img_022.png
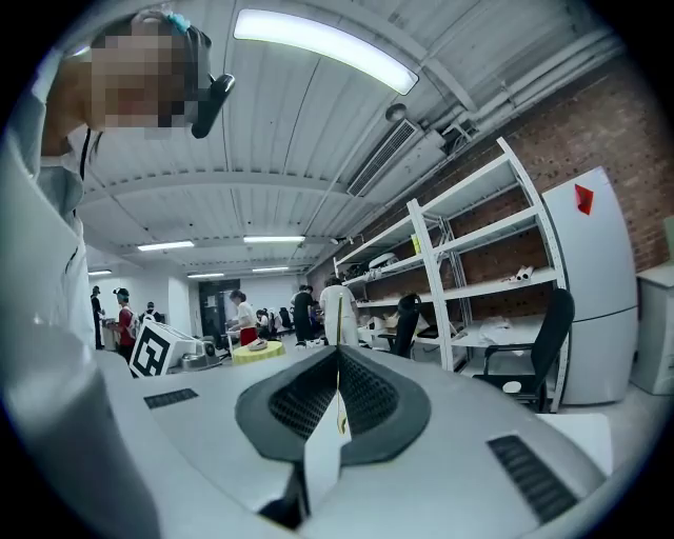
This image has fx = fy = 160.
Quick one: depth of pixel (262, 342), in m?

1.67 m.

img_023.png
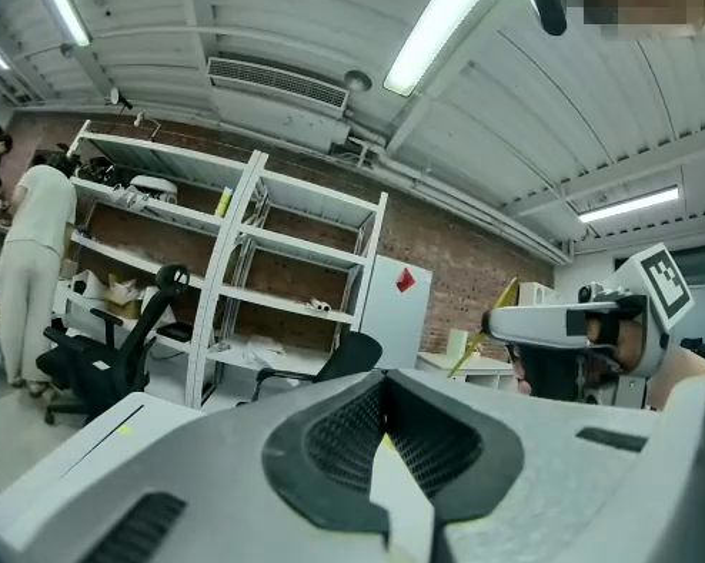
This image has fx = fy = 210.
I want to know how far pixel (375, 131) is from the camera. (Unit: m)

1.96 m.

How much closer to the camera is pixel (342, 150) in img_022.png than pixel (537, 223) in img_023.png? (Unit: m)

0.91 m.

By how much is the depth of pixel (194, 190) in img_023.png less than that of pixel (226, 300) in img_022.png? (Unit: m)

3.58 m.

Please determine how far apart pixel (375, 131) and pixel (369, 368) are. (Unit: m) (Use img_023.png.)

2.23 m.

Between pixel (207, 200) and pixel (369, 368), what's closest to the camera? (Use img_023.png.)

Pixel (369, 368).

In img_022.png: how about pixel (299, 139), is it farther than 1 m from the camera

Yes.

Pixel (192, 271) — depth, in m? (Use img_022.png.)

4.33 m.

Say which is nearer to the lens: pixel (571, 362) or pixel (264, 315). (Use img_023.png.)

Pixel (571, 362).

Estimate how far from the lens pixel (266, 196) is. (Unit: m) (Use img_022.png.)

2.29 m.

